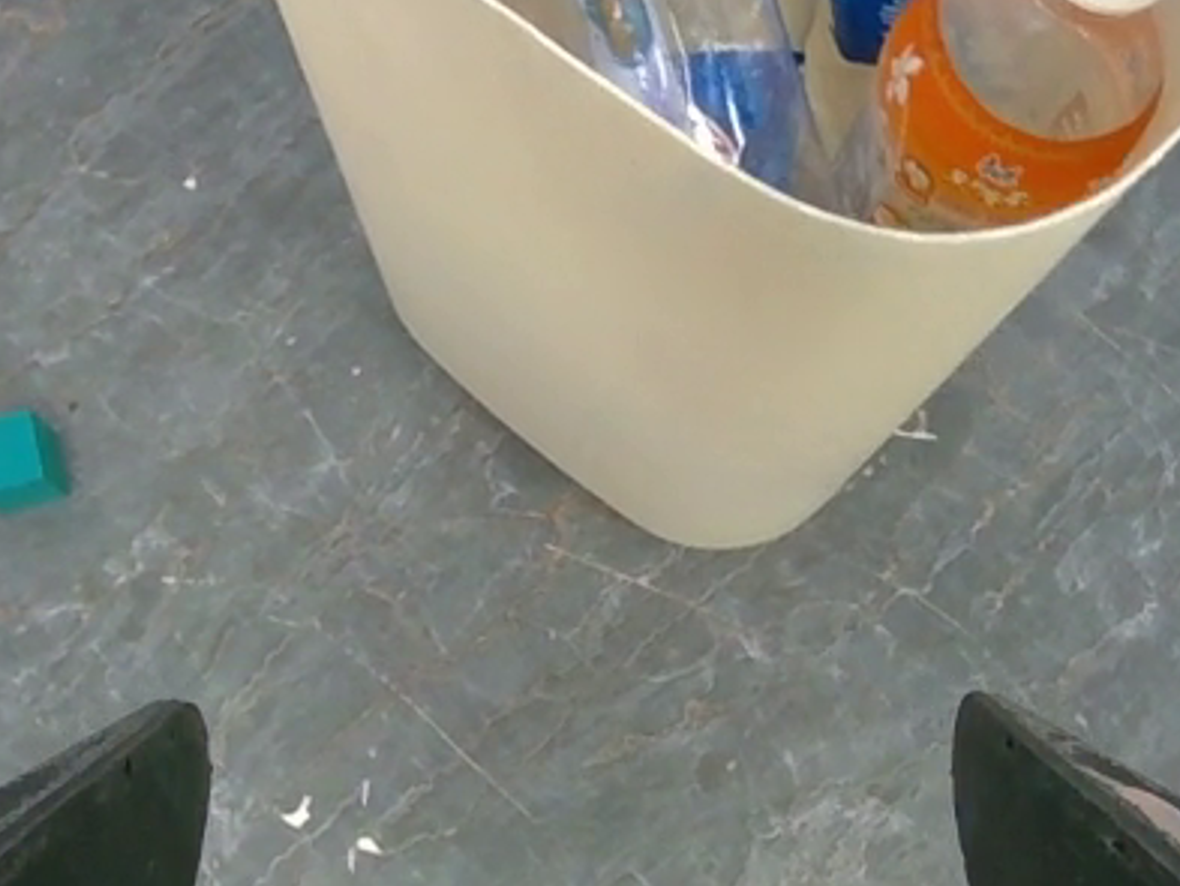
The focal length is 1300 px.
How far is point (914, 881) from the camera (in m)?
0.428
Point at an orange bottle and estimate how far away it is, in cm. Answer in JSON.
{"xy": [1010, 82], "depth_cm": 28.6}
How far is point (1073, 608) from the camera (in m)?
0.451
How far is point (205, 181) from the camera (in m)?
0.475
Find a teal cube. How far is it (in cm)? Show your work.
Pixel: (13, 461)
Edge pixels: (0, 411), (24, 507)
Apparent size = sqrt((24 - 0)**2 + (507 - 411)**2) = 99 px
True size ~ 3.2 cm
Distance from the camera = focal length * true size / apparent size = 1300 * 3.2 / 99 = 42.0 cm
